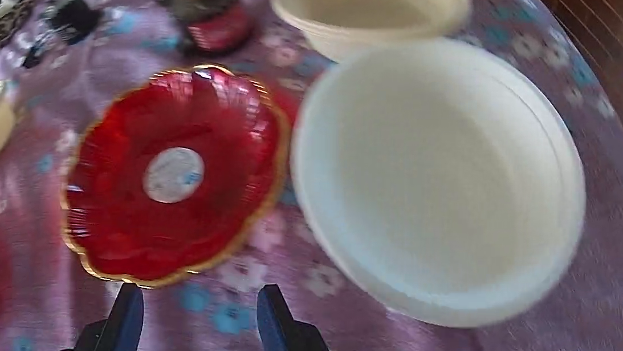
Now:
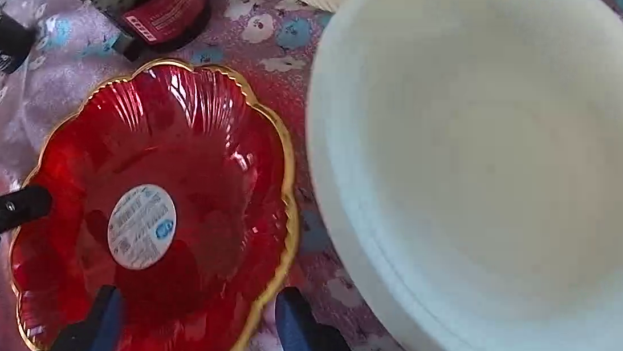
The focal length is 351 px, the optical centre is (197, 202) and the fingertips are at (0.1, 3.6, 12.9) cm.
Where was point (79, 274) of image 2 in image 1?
[116, 203]
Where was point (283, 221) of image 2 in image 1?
[274, 184]
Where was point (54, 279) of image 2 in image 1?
[97, 203]
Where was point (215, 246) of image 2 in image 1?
[225, 193]
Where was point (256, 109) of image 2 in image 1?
[272, 110]
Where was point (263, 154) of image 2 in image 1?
[269, 141]
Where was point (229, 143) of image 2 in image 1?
[248, 130]
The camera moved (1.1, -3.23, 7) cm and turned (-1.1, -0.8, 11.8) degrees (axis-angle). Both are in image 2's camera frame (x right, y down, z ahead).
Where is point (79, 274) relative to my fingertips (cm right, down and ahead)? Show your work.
Same point in image 1: (116, 203)
Lens distortion: small
With the camera's turn undone = (116, 203) rotated by (1.1, 0.8, -11.8) degrees = (122, 212)
Parallax in y = 212 - 274 = -62 px
Pixels from centre = 212 - 202 = 10 px
Depth = (focal length · move down - pixels from centre · move ahead) / parallax = (351 · (-3.23) - 10 · 7) / (-62) = (-1133.73 - 70) / (-62) = -1203.73 / (-62) = 19.4 cm
Right of the camera ≈ -6.9 cm
Down from the camera ≈ 4.2 cm
Offset = (right, down, depth) - fingertips = (-6.9, 4.2, 19.4) - (0.1, 3.6, 12.9) = (-7.0, 0.6, 6.5) cm
Between the fingers? no
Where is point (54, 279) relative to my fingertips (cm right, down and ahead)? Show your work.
Same point in image 1: (97, 203)
Lens distortion: too large to triangulate
Estimated depth ≈ 18.2 cm
Right of the camera ≈ -8.1 cm
Down from the camera ≈ 4.4 cm
Offset = (right, down, depth) - fingertips = (-8.1, 4.4, 18.2) - (0.1, 3.6, 12.9) = (-8.2, 0.8, 5.3) cm
Between the fingers? no
